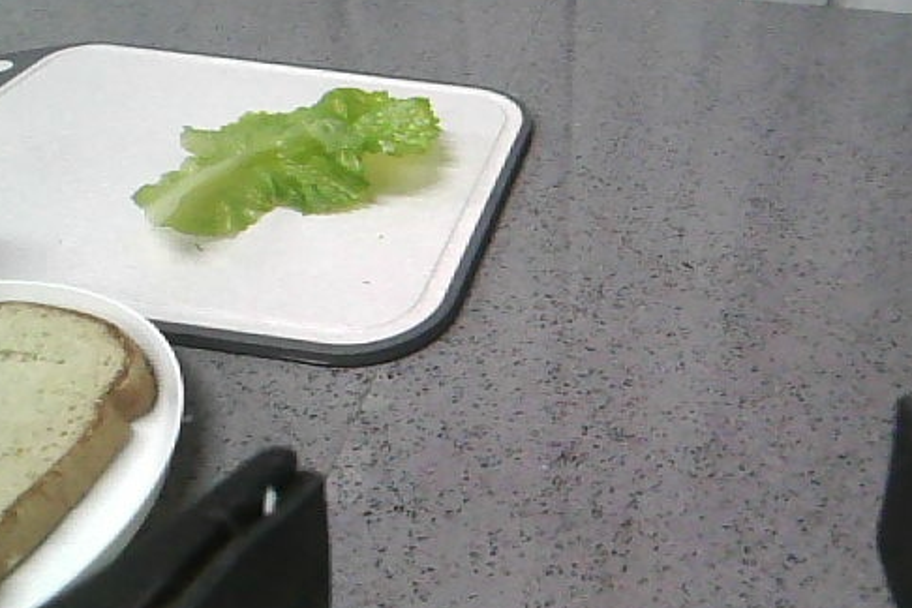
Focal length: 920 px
Of the two upright gridlines in a rule-of-thirds overlay, which one, right or left, is closer to the lettuce? left
Would turning the camera to the right make the lettuce drift toward the edge of the frame? yes
